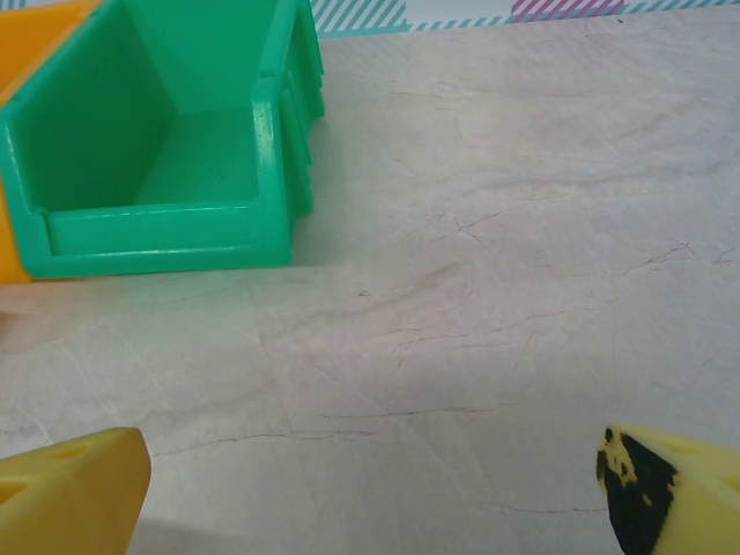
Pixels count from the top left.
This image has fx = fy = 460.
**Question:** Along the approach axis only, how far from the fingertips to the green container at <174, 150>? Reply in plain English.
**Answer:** About 0.233 m, forward only.

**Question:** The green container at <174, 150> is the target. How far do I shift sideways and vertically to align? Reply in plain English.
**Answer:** I'd say 0.127 m to the left and 0.017 m up.

